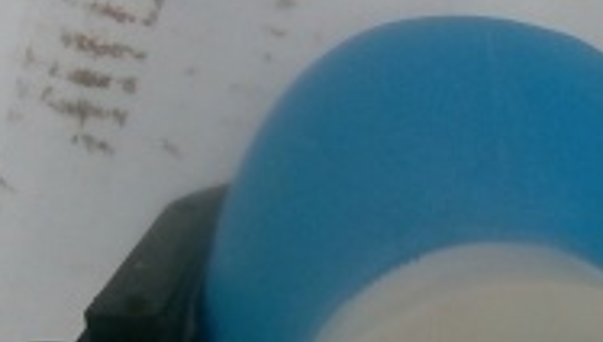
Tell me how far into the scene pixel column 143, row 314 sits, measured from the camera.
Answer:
7.6 centimetres or so.
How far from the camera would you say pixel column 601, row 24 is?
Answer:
Pixel column 601, row 24 sits about 23.1 centimetres away.
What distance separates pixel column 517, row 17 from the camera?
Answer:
The depth is 23.3 centimetres.
